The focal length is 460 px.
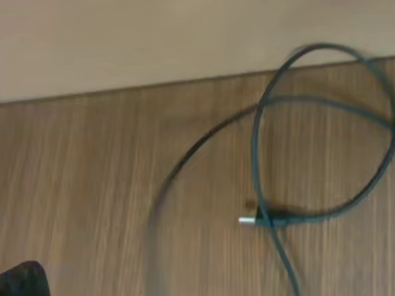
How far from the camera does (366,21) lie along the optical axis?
307mm

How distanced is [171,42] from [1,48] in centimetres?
14.2

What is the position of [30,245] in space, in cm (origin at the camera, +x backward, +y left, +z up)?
(-46.5, 15.3, -9.1)

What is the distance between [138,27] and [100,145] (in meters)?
0.15

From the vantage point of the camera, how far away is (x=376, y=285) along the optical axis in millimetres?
317

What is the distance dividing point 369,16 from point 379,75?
6.9 cm

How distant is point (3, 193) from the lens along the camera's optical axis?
49.9 cm

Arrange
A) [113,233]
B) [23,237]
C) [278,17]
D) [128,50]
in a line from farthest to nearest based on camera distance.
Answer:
[23,237] → [113,233] → [128,50] → [278,17]

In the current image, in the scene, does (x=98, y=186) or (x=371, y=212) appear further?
(x=98, y=186)

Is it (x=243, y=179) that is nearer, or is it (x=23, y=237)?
(x=243, y=179)

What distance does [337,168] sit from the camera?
350 millimetres

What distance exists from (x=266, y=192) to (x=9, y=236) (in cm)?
26.2

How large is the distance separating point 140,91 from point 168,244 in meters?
0.15

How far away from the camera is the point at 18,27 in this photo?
0.36m

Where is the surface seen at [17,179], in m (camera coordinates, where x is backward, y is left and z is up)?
(-0.496, 0.177, -0.031)

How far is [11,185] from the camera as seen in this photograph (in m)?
0.50

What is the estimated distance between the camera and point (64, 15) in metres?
0.34

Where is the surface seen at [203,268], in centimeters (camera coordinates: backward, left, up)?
(-38.0, -0.7, -9.7)

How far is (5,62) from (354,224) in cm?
32.6

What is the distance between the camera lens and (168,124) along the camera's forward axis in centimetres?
43.1

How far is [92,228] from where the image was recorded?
0.44 m

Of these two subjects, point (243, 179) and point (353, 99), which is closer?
point (353, 99)

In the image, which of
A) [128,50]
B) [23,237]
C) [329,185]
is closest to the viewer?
[329,185]
